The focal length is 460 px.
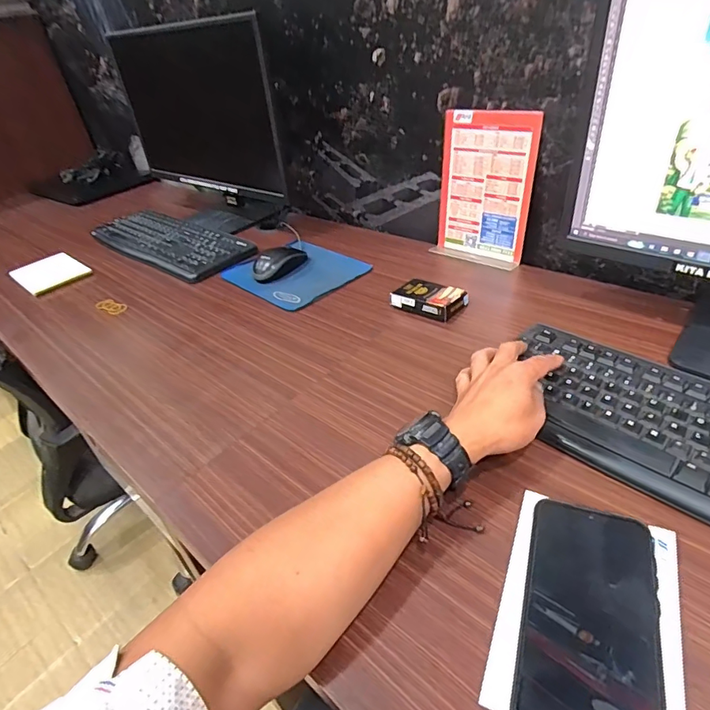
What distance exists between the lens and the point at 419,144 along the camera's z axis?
77.6 centimetres

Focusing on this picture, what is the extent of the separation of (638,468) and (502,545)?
0.446 feet

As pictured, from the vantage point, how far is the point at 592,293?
25.25 inches

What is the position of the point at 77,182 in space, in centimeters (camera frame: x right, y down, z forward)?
(-84.8, -52.5, 140.7)

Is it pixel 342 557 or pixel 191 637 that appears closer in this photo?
pixel 191 637

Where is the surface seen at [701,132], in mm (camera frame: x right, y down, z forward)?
(327, -210, 435)

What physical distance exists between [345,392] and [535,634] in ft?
0.970

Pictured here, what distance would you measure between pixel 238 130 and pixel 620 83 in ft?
3.408

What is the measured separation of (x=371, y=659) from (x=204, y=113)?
126.2 cm

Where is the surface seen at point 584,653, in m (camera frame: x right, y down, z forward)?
(0.140, 0.183, 0.282)

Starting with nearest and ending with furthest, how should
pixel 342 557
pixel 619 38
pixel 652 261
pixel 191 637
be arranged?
pixel 191 637, pixel 342 557, pixel 619 38, pixel 652 261

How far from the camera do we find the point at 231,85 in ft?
3.787

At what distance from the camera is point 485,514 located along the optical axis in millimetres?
382

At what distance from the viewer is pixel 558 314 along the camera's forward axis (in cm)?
61.5

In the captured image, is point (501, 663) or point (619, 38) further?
point (619, 38)

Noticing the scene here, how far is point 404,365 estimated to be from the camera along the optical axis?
0.565 meters

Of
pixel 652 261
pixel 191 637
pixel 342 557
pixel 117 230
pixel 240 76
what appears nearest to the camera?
pixel 191 637

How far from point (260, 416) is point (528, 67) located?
0.564 m

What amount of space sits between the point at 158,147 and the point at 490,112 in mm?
857

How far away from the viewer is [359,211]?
945 mm

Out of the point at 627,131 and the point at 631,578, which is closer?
the point at 631,578

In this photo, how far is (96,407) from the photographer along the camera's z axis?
1.827ft

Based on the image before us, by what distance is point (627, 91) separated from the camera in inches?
18.10
